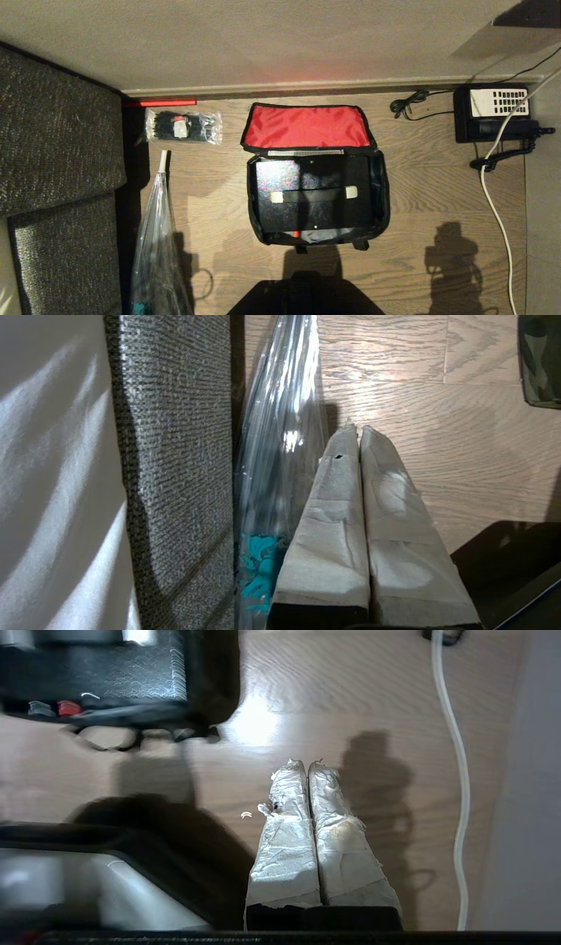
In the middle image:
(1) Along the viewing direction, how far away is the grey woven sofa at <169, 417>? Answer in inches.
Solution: Roughly 11 in from the viewpoint.
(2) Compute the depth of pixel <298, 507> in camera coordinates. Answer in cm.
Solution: It's roughly 50 cm from the lens.
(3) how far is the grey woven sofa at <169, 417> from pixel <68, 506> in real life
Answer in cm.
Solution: roughly 11 cm
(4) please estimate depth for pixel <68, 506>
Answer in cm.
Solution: It's about 18 cm away.
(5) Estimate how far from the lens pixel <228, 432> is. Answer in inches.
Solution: That's 17 in.
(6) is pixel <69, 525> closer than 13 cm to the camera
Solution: No
